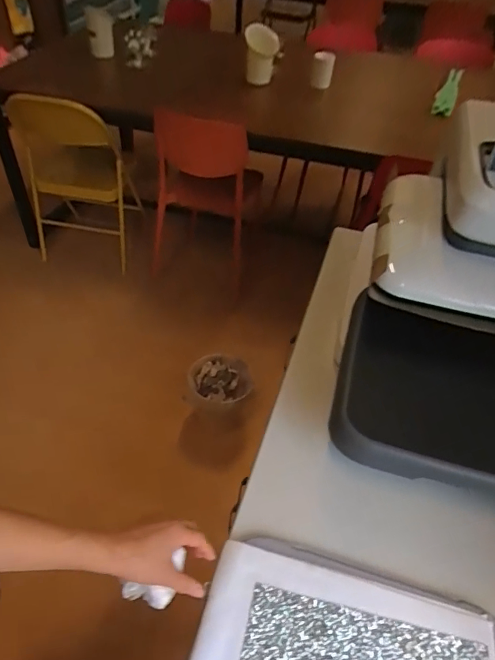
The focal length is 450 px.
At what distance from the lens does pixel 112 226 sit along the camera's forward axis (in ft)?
7.574

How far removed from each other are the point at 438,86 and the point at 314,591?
7.504 feet

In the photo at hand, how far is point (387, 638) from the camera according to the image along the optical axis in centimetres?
50.5

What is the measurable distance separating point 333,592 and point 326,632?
0.170ft

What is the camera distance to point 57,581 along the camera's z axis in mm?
1188

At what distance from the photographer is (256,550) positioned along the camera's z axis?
57.8cm

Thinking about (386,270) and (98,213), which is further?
(98,213)

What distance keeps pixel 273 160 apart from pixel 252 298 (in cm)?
57.7

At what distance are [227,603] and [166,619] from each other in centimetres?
87.1

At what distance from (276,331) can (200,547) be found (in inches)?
61.10

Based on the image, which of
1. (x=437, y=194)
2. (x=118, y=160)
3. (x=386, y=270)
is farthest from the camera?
(x=118, y=160)

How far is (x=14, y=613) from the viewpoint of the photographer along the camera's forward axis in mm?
1114

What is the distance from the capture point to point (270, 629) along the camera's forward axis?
500 mm

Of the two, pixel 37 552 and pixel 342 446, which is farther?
pixel 342 446

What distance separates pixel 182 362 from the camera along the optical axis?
2080mm

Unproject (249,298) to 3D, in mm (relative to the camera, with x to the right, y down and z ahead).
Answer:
(-6, -118, 2224)

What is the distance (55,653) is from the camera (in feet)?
3.534

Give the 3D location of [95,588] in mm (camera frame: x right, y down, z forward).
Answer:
(-475, 795, 1207)

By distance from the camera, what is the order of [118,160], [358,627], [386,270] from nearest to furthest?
[358,627] → [386,270] → [118,160]

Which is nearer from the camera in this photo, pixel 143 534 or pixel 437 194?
pixel 143 534

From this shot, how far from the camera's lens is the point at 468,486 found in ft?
2.032

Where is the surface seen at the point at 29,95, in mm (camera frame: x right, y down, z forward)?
(-849, -852, 1900)

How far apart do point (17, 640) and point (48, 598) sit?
0.136 m
